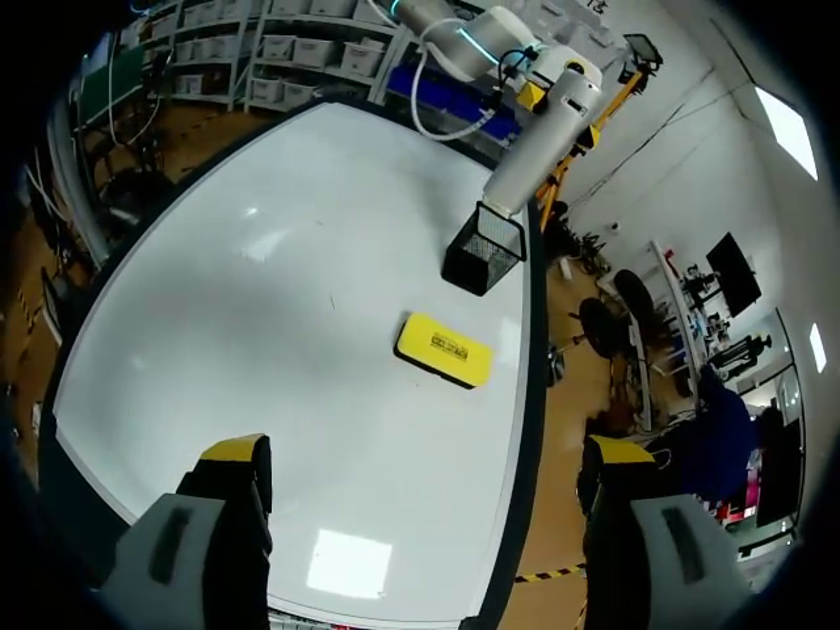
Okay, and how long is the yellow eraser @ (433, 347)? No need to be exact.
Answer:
around 11 cm
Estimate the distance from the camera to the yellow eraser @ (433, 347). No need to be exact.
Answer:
around 30 cm
